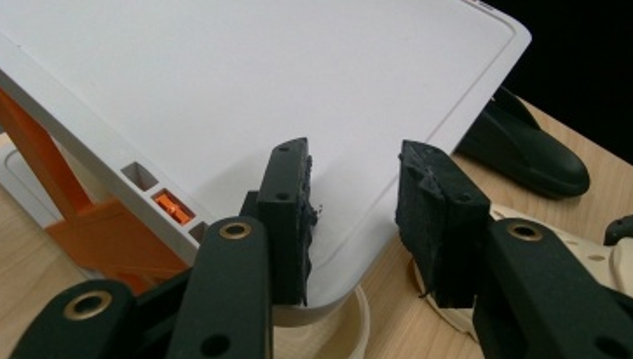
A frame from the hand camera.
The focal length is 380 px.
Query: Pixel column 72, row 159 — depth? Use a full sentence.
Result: The camera's distance to pixel column 72, row 159 comes out to 14.5 cm.
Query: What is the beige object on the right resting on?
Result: The beige object is resting on the light wooden surface.
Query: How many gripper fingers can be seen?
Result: Two
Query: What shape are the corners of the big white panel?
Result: Rounded
